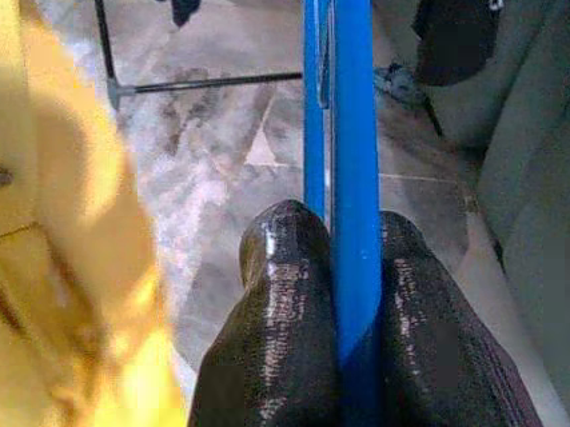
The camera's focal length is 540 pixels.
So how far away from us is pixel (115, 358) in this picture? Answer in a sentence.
I'd estimate 9.8 in.

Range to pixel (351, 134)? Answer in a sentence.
The depth is 2.9 in.

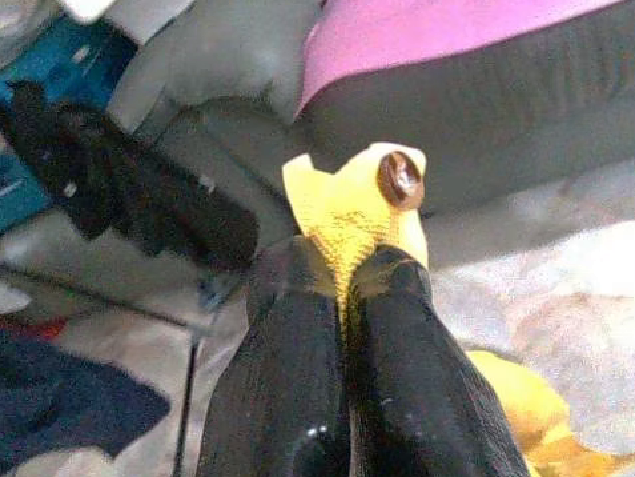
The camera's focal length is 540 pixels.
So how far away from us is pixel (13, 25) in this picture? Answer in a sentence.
I'd estimate 40.1 in.

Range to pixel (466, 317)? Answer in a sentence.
The depth is 38.0 in.

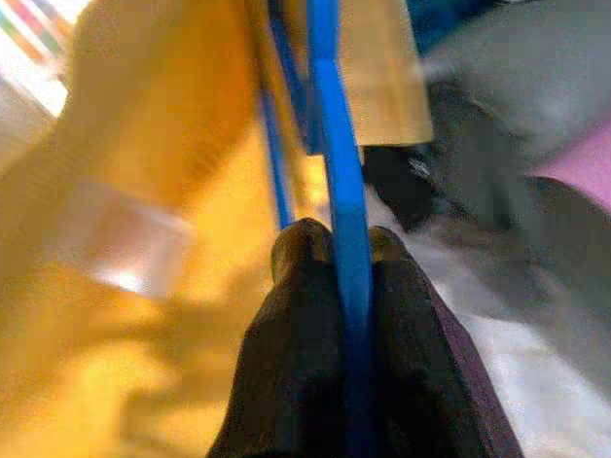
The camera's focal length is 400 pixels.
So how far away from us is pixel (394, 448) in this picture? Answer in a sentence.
I'd estimate 2.4 in.

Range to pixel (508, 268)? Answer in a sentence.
The depth is 37.8 in.

